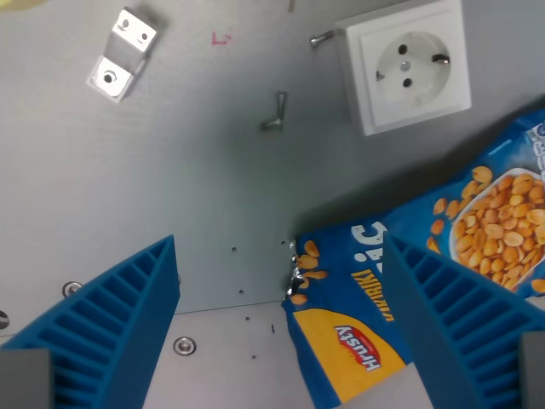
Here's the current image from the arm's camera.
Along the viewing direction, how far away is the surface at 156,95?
33.1 cm
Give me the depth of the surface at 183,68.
32.5 cm
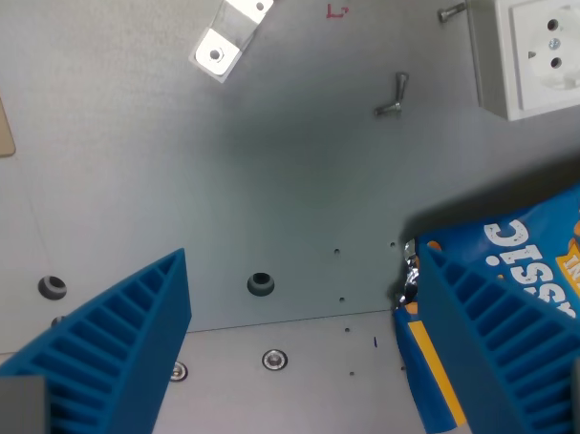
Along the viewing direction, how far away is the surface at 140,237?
36.8 cm
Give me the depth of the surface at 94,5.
31.5 cm
